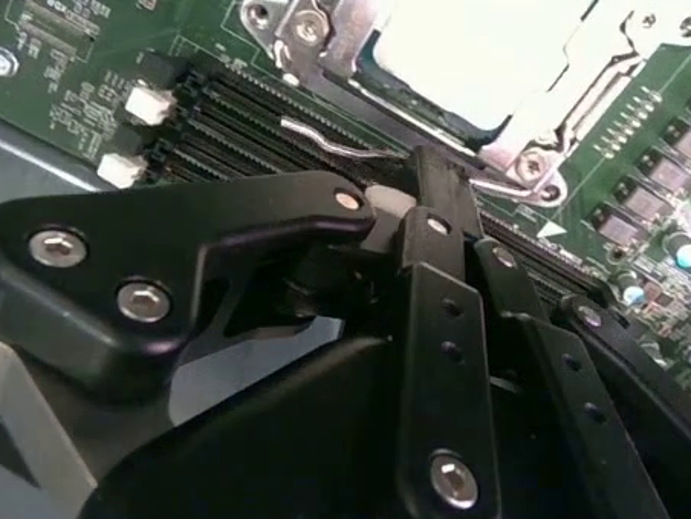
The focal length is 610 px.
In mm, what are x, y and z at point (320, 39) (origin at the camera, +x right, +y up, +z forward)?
(-6, 56, 150)

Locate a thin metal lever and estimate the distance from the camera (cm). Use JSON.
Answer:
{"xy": [301, 129], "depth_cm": 16.8}

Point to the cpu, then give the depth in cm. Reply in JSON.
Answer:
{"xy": [491, 13], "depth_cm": 14.2}

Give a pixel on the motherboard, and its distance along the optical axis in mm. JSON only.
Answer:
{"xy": [103, 52], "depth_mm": 162}

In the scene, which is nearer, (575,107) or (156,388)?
(156,388)

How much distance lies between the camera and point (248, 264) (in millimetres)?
96

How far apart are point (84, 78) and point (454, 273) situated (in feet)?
0.393

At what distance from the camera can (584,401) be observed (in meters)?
0.084

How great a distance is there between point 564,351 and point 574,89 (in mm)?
87

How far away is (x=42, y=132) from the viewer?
17.6 centimetres

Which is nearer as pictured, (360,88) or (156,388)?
(156,388)

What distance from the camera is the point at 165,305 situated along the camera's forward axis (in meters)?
0.074

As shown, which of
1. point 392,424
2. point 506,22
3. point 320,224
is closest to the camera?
point 392,424

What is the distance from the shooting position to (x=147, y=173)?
167 mm

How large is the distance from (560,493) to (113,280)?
6.0cm

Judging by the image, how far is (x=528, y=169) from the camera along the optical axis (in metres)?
0.166

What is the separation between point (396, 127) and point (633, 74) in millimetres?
64

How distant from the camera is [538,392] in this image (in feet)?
0.288

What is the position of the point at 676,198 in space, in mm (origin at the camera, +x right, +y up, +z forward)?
(99, 18, 173)

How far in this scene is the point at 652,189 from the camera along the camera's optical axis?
0.561 ft
